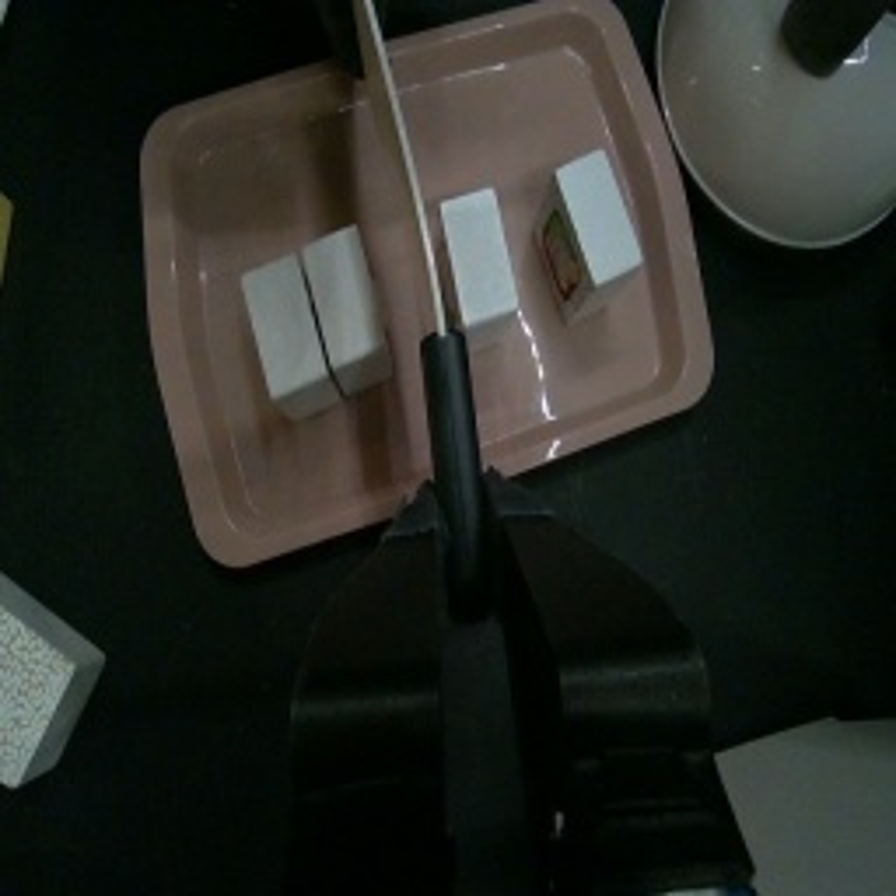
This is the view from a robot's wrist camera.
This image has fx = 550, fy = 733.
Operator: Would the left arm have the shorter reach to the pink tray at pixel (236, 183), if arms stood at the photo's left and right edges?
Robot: yes
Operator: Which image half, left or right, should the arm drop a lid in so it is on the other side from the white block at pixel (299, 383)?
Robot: right
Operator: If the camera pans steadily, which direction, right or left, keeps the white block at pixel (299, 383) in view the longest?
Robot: left
